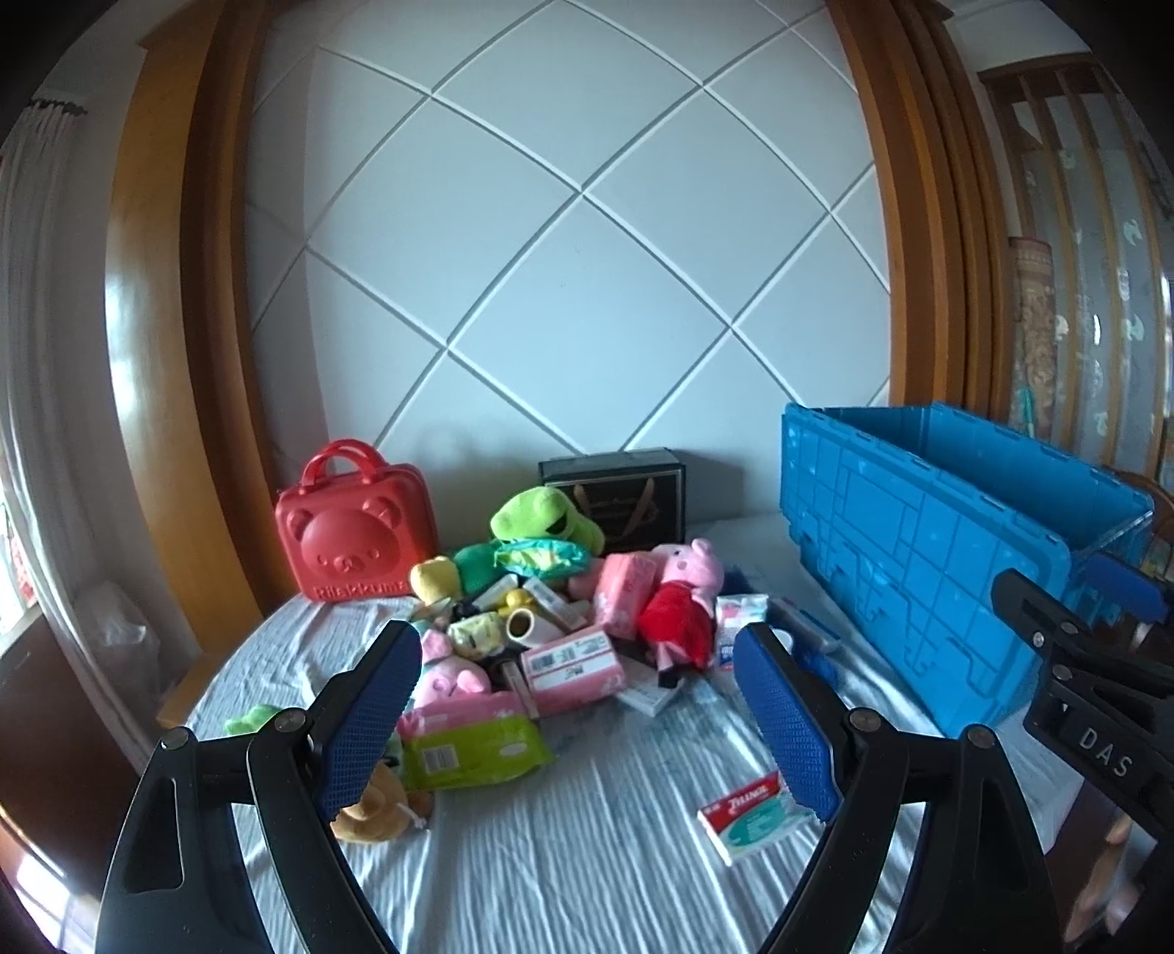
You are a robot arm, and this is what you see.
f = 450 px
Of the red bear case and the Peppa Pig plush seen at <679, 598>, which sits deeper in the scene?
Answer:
red bear case
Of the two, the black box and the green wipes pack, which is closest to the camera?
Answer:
green wipes pack
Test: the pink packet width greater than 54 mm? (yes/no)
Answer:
yes
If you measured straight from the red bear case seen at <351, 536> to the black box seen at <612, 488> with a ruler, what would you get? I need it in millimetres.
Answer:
486
